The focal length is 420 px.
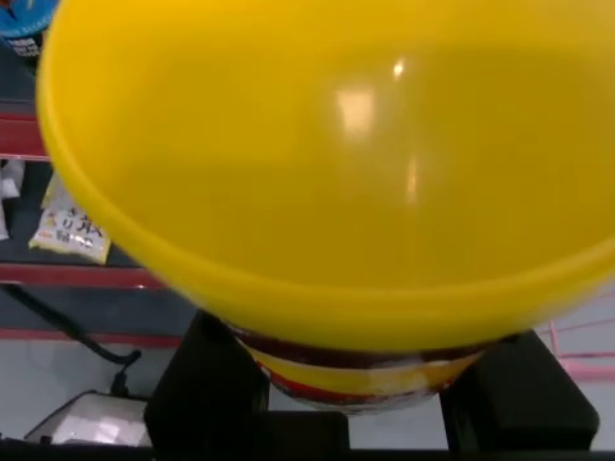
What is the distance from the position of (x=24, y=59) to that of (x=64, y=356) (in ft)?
3.296

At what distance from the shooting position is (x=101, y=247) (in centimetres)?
70.8

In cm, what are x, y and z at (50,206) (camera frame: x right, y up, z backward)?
(-43.2, 3.9, -71.7)

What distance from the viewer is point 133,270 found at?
0.719 meters

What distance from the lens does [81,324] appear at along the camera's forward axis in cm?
108.3

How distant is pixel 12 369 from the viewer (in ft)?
3.594

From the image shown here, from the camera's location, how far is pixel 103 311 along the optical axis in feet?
3.576

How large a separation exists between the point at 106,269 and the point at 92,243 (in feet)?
0.158

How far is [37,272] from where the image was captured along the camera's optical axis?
0.720 m

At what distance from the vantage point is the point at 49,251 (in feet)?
2.355

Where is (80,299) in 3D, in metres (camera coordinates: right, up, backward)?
(-0.588, -0.178, -1.100)

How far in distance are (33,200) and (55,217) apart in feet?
0.246

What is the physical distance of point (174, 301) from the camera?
1091 mm

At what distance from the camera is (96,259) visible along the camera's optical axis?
709 millimetres

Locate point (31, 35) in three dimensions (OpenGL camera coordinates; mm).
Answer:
(-187, 132, -289)
